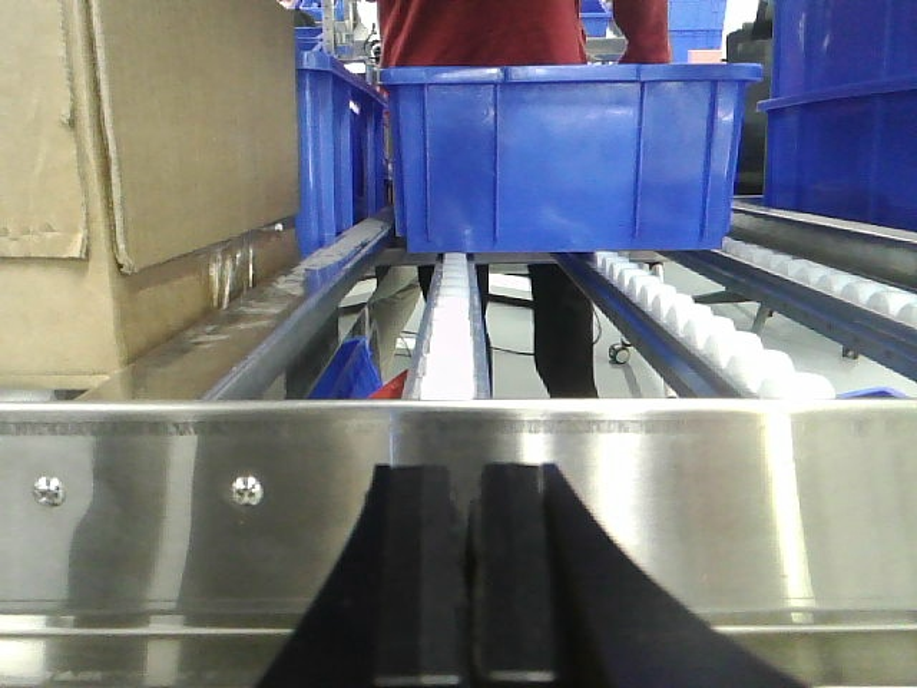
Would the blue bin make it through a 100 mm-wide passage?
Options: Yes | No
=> No
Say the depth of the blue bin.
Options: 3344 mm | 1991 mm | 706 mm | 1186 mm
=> 706 mm
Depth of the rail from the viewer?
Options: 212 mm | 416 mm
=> 212 mm
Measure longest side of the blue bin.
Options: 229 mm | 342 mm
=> 342 mm
